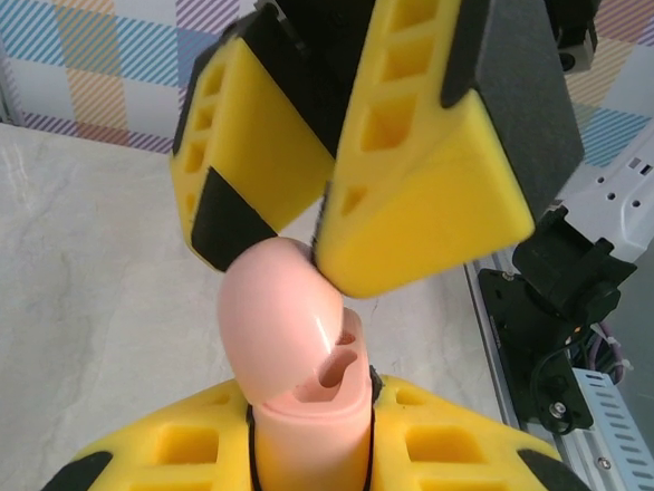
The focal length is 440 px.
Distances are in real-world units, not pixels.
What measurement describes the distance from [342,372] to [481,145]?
1.79 inches

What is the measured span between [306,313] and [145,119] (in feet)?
2.385

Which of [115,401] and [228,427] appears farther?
[115,401]

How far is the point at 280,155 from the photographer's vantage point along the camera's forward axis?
0.129m

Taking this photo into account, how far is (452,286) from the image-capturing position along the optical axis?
1.748 ft

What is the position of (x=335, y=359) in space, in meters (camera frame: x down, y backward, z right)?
(0.021, -0.081, 0.001)

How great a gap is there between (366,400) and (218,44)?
0.110 m

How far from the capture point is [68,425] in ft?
1.075

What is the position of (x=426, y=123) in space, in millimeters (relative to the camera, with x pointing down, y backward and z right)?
(-19, -70, 16)

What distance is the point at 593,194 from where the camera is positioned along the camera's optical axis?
0.375 meters

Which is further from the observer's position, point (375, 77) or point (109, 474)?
point (375, 77)

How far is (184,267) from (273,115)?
381mm

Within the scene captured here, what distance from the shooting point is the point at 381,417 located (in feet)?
0.228

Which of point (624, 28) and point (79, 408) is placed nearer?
point (79, 408)

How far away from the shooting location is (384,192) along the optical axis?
0.236 ft

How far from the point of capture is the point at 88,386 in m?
0.354

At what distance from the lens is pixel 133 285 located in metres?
0.443

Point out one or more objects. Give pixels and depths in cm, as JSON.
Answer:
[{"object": "lid", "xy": [279, 305], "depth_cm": 6.7}]
